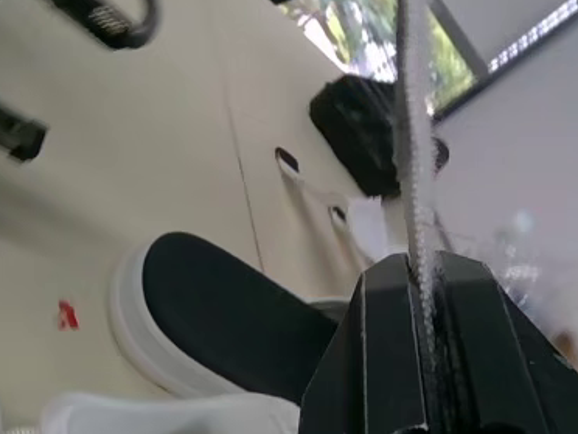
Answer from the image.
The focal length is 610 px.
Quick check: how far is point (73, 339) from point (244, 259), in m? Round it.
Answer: 0.15 m
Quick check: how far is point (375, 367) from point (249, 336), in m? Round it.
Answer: 0.24 m
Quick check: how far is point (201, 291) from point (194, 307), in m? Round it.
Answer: 0.01 m
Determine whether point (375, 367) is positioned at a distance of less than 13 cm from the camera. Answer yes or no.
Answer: yes
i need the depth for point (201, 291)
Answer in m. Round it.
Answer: 0.29 m
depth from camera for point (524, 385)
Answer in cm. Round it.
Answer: 6 cm
